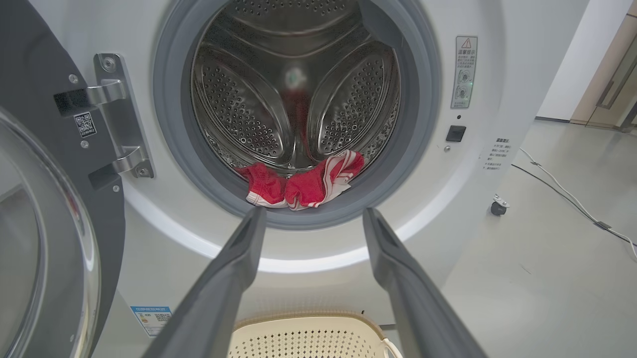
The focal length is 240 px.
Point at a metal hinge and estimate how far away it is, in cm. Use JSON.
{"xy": [109, 95], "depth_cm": 22.4}
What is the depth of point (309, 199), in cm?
36.9
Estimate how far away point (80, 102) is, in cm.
20.1
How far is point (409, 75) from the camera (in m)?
0.28
